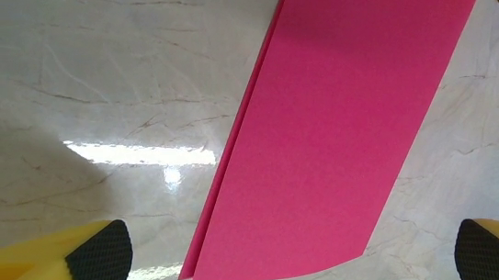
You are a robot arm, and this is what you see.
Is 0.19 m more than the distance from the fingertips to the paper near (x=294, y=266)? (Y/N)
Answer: Y.
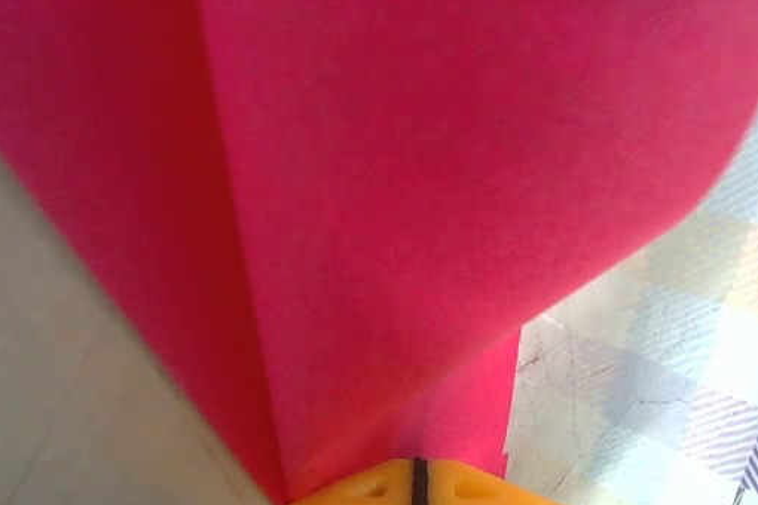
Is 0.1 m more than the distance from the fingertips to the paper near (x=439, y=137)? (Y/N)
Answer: Y.
